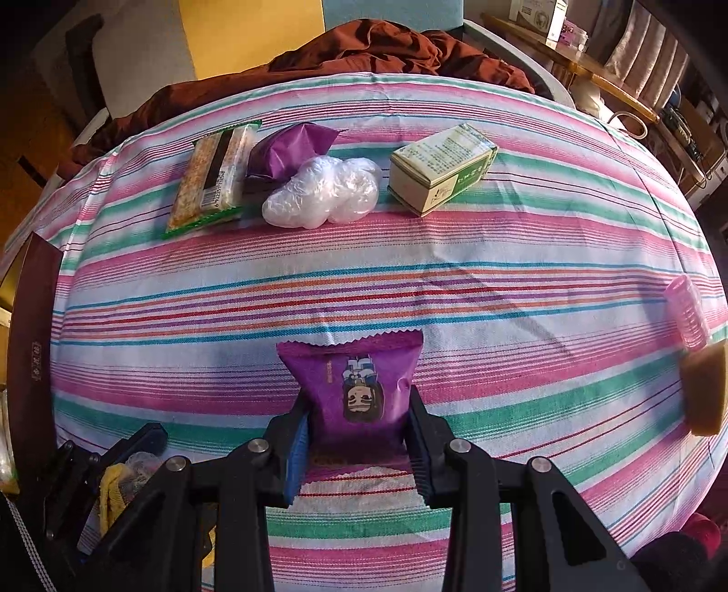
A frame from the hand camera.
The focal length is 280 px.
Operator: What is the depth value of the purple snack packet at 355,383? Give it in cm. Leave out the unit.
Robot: 9.6
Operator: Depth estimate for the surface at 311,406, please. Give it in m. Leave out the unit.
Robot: 0.097
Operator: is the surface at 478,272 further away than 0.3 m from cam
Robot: No.
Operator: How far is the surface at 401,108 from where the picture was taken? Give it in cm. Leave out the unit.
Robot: 23.0
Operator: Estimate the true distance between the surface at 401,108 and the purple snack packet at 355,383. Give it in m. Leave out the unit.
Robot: 0.270
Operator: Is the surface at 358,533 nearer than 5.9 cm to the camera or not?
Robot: No.
